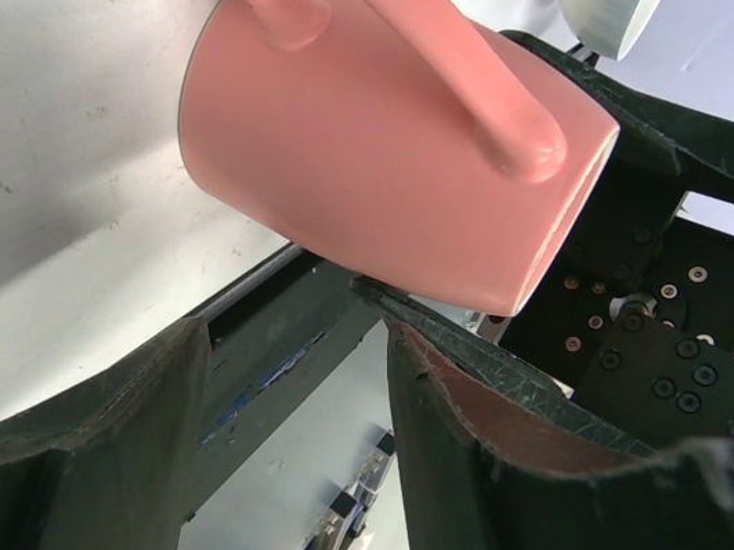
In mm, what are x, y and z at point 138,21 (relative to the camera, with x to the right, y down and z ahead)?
(-54, -60, 136)

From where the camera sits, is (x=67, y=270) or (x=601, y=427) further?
(x=601, y=427)

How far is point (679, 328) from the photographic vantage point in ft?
0.71

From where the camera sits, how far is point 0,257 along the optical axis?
136 millimetres

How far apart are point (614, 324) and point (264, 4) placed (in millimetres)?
156

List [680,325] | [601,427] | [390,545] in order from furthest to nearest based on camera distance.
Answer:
1. [390,545]
2. [680,325]
3. [601,427]

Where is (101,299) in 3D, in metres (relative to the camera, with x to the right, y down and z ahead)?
(-0.081, 0.007, 0.176)

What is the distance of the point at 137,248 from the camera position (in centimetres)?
17.8

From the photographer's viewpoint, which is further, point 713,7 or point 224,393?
point 713,7

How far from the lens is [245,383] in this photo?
0.31 m

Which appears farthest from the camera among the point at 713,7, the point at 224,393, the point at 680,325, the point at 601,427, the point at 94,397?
the point at 713,7

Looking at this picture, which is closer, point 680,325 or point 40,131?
point 40,131

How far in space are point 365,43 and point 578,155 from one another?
0.06 m

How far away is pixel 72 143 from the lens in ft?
0.45

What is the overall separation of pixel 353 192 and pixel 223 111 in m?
0.04

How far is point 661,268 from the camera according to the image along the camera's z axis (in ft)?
0.73

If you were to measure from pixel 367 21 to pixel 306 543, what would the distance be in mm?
738

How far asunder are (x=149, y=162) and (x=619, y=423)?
17.2 centimetres

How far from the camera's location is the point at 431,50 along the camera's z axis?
0.12 metres

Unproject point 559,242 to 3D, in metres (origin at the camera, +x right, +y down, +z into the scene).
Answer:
(0.049, -0.008, 0.157)

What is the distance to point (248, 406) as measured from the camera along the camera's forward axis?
324mm

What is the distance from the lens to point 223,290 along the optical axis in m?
0.24
